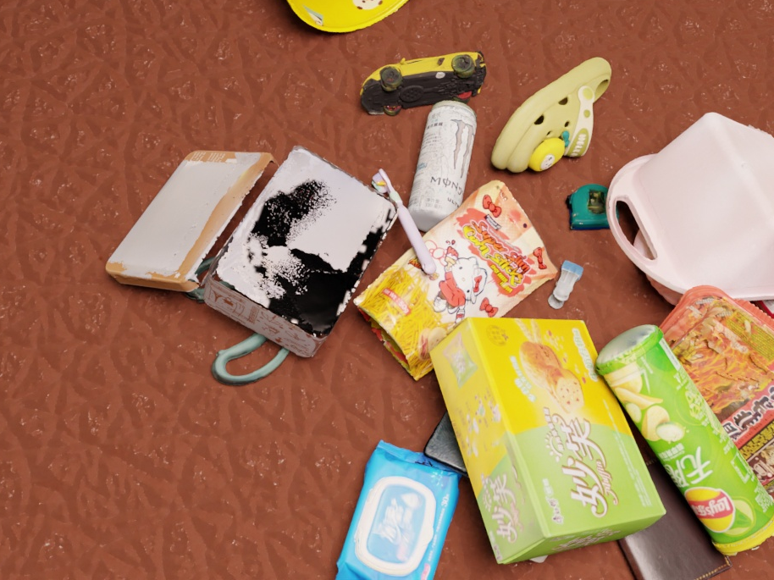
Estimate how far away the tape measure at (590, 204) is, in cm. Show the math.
Opposite edges: (588, 183), (588, 230)
Real size ~ 5.3 cm
Apparent size = 230 - 183 = 47 px
Focal length ~ 780 px
Depth = focal length * real size / apparent size = 780 * 5.3 / 47 = 88.0 cm
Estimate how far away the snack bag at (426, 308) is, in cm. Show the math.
Opposite edges: (378, 337), (531, 221)
Real size ~ 20.2 cm
Apparent size = sqrt((531 - 378)**2 + (337 - 221)**2) = 192 px
Depth = focal length * real size / apparent size = 780 * 20.2 / 192 = 82.1 cm
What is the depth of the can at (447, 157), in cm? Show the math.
Opposite edges: (456, 101), (426, 231)
Real size ~ 15.1 cm
Apparent size = sqrt((456 - 426)**2 + (231 - 101)**2) = 133 px
Depth = focal length * real size / apparent size = 780 * 15.1 / 133 = 88.6 cm
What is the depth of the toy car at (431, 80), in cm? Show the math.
Opposite edges: (360, 95), (486, 70)
Real size ~ 15.1 cm
Apparent size = sqrt((486 - 360)**2 + (95 - 70)**2) = 128 px
Depth = focal length * real size / apparent size = 780 * 15.1 / 128 = 92.0 cm
